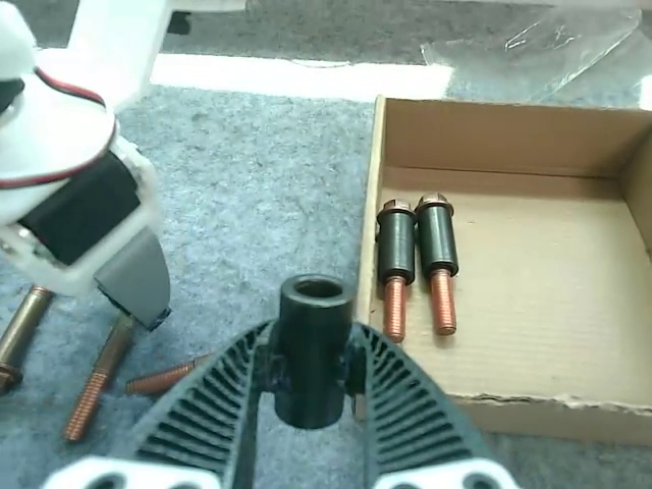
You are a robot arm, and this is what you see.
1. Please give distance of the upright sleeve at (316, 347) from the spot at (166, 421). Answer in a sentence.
As the crow flies, the upright sleeve at (316, 347) to the spot at (166, 421) is 1.5 inches.
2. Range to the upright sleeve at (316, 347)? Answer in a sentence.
Seen from the camera, the upright sleeve at (316, 347) lies at a depth of 4.4 inches.
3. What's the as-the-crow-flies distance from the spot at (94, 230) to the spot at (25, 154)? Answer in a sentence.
The spot at (25, 154) lies at a distance from the spot at (94, 230) of about 1.1 inches.
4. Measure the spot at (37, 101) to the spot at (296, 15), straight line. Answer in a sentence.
A straight line from the spot at (37, 101) to the spot at (296, 15) would be 12.1 inches long.
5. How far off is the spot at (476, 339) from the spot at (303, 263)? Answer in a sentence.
The Euclidean distance from the spot at (303, 263) to the spot at (476, 339) measures 3.6 inches.
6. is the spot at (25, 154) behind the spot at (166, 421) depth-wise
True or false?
True
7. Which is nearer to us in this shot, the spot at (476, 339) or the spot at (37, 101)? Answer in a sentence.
In this photo, of the spot at (476, 339) and the spot at (37, 101), the one closer to the camera is the spot at (37, 101).
